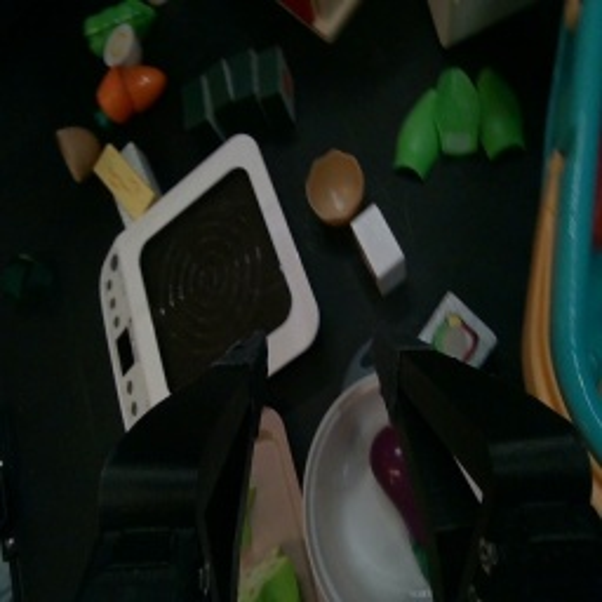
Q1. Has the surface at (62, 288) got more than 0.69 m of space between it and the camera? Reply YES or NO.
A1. NO.

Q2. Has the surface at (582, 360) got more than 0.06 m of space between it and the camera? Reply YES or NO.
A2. YES.

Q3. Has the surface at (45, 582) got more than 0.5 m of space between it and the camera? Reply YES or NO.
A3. NO.

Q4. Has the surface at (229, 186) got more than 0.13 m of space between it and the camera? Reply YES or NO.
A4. YES.

